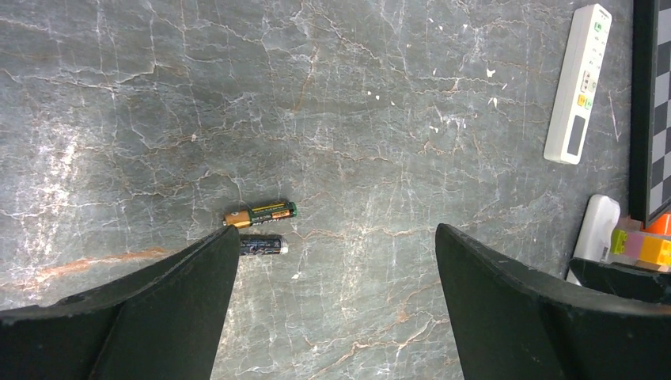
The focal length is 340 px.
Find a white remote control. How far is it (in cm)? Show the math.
Pixel: (590, 25)
Edges: (559, 79), (596, 87)
Size in the image = sqrt((596 - 559)**2 + (87 - 79)**2) = 38 px
Real size ~ 3.6 cm
Distance = focal length * real size / size in the image = 340 * 3.6 / 38 = 32.2 cm
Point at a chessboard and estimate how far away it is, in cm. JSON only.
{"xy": [650, 65], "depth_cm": 38.9}
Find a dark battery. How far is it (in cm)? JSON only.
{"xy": [257, 245], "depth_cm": 19.9}
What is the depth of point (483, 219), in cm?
31.1
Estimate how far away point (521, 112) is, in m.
0.31
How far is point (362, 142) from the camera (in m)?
0.23
